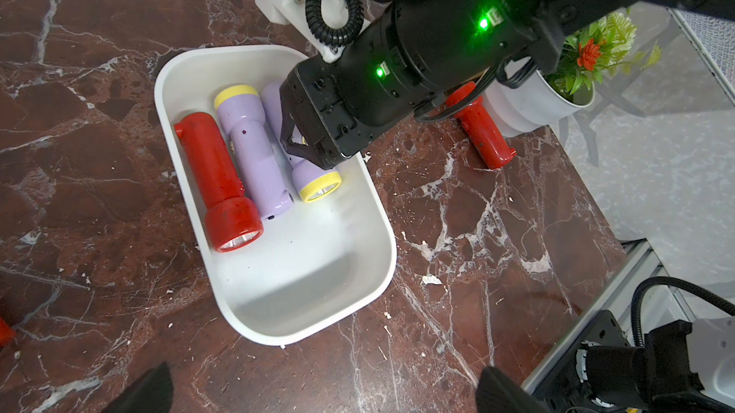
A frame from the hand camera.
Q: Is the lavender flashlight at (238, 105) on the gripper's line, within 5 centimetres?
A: no
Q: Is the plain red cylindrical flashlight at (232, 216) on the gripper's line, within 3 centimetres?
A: no
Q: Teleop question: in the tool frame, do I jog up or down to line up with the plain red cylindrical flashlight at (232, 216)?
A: down
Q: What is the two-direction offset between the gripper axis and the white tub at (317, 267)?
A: left by 0.6 centimetres, down by 11.3 centimetres
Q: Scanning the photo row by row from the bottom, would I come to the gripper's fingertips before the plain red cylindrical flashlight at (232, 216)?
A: yes
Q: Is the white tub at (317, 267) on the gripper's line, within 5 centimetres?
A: no
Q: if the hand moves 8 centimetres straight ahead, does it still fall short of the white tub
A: yes
